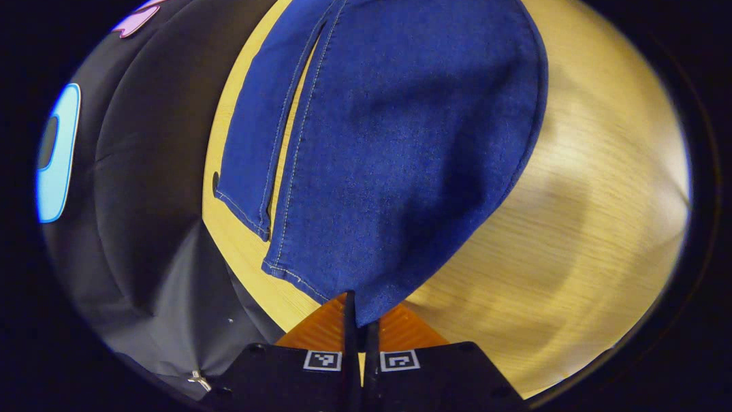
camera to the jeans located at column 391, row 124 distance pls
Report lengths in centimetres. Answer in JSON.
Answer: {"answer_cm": 12.2}
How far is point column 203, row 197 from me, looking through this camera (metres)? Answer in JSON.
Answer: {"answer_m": 0.383}
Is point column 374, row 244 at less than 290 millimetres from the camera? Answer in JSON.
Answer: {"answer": true}
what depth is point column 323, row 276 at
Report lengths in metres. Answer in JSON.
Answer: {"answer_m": 0.163}
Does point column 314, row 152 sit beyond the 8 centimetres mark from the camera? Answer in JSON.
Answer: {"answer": true}
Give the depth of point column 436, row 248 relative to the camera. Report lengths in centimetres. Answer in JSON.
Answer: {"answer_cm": 11.2}
